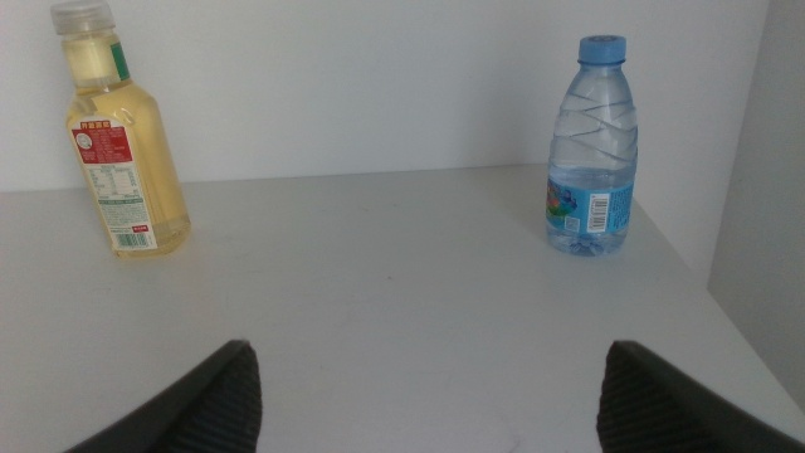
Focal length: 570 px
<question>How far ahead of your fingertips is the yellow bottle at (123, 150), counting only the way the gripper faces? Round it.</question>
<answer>To be level with the yellow bottle at (123, 150), the gripper must still advance 0.34m.</answer>
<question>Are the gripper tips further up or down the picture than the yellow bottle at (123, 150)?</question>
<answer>The gripper tips are further down in the picture.</answer>
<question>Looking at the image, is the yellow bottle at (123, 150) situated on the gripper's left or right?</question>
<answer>Compared with the jaws, the yellow bottle at (123, 150) is off to the left.</answer>
